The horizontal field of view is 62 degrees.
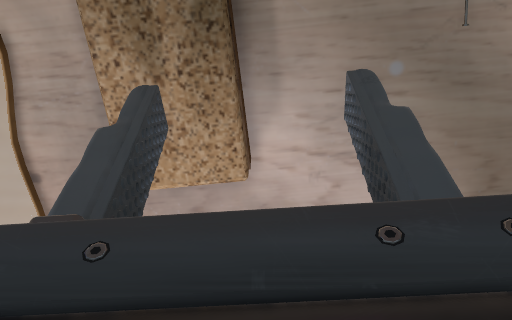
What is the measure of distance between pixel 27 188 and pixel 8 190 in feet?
0.04

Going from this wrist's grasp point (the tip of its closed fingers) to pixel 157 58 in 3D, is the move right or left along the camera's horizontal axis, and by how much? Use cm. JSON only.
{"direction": "left", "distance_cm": 4.2}

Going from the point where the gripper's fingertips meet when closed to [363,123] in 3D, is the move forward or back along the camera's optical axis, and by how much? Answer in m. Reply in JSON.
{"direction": "back", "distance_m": 0.034}

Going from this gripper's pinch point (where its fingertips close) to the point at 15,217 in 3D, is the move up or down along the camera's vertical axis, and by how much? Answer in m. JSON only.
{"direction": "down", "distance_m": 0.056}

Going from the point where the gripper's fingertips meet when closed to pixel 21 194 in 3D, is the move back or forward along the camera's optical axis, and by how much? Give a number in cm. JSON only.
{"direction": "forward", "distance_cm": 7.6}

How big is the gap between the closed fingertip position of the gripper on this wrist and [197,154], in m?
0.05

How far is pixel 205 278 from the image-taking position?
0.220ft

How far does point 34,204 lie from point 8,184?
17 millimetres

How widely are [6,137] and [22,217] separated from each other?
0.163 feet

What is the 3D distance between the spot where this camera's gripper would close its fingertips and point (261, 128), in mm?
65

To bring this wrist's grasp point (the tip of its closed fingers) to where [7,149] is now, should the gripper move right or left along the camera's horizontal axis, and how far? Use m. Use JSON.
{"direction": "left", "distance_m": 0.132}

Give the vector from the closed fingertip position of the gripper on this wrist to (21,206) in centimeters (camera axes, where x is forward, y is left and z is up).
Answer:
(7.9, 13.3, -4.9)

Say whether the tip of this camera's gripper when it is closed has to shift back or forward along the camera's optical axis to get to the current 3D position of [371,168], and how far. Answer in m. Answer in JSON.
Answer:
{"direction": "back", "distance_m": 0.041}

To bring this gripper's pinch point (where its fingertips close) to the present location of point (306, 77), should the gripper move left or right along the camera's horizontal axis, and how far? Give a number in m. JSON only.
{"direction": "right", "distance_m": 0.027}

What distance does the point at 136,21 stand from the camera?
17.8 cm

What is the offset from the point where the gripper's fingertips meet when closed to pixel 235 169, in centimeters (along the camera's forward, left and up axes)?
(4.3, 0.9, -2.7)

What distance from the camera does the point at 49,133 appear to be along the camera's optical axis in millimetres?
230

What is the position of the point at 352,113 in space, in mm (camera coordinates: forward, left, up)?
(148, -34, 16)

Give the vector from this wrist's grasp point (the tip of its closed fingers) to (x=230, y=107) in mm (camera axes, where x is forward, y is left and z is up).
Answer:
(30, 11, 1)

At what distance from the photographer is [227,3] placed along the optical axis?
7.25 inches
